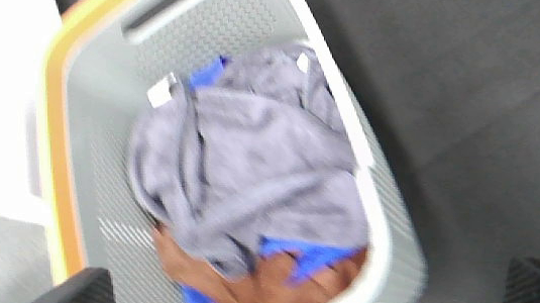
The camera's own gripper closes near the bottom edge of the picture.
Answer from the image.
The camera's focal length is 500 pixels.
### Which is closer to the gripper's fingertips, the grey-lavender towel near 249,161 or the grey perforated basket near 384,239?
The grey perforated basket.

